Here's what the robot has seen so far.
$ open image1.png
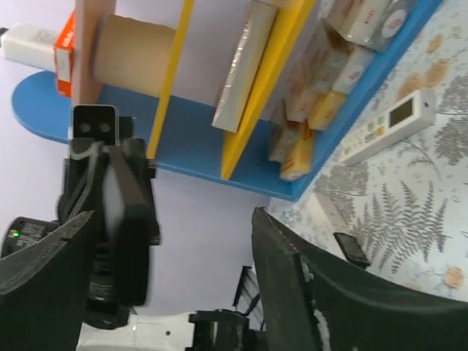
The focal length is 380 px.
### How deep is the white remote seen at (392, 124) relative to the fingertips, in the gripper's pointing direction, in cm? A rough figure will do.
23

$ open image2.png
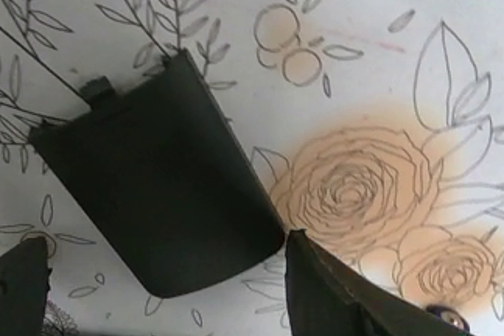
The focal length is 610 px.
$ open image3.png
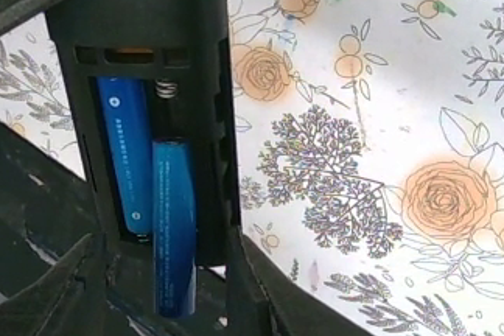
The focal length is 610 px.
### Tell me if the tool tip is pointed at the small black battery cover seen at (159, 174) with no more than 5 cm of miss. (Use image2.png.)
yes

